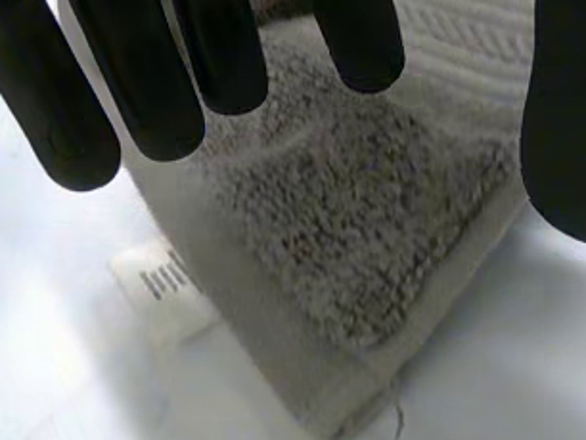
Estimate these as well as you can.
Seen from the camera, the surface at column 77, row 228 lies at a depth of 251 millimetres.
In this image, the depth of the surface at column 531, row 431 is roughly 162 millimetres.
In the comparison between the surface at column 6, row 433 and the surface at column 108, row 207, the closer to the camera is the surface at column 6, row 433.
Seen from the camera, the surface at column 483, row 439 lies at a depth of 164 millimetres.
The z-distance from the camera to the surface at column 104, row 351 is 214 millimetres.
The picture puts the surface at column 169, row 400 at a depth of 196 millimetres.
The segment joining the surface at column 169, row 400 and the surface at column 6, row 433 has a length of 49 millimetres.
